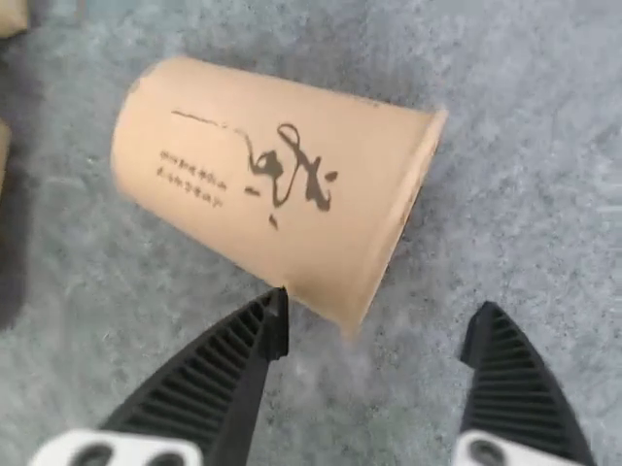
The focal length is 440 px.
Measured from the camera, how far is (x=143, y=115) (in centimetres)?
12.9

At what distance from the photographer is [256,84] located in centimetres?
12.6

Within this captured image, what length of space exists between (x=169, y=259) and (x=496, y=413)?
13.6 cm

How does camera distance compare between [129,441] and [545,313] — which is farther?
[545,313]

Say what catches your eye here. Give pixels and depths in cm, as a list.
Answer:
- paper cup (272, 204): 11.2 cm

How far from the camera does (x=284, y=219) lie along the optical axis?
0.111 metres

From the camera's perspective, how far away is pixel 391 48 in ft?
0.585

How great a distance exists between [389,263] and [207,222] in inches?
3.03

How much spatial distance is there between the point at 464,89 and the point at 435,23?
0.097ft

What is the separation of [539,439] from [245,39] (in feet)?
0.566

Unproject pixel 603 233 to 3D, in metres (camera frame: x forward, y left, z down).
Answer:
(0.167, -0.108, 0.000)

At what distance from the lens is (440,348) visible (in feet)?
0.555

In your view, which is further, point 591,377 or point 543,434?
point 591,377

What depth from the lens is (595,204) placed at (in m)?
0.168

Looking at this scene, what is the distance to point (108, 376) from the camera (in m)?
0.178

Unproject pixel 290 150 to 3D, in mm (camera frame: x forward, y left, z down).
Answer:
(111, 8, -21)

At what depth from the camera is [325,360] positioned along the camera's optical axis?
0.565 feet

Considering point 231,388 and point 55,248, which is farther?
point 55,248
